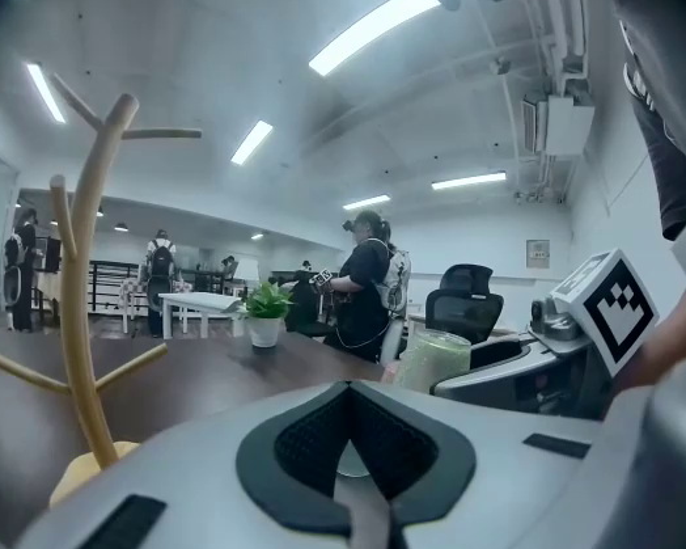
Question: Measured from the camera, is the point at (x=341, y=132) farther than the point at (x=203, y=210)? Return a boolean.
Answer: false

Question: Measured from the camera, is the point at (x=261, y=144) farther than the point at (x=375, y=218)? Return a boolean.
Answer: true

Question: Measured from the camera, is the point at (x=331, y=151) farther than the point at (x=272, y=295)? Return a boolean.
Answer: true

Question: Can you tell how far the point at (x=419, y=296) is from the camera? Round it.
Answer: 16ft

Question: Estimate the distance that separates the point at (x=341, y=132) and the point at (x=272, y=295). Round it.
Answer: 11ft

